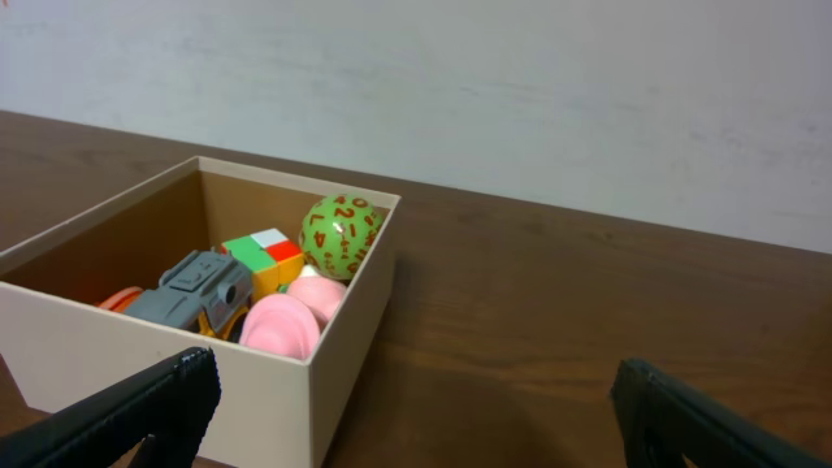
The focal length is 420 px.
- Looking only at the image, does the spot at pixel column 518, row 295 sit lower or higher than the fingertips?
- Higher
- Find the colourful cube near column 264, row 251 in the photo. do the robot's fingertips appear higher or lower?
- Lower
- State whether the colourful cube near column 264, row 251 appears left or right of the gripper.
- Left
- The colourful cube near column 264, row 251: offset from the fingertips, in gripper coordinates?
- Left by 11.9 centimeters, then down by 8.2 centimeters, then forward by 22.6 centimeters
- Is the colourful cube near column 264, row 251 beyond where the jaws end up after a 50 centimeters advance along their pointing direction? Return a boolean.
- False
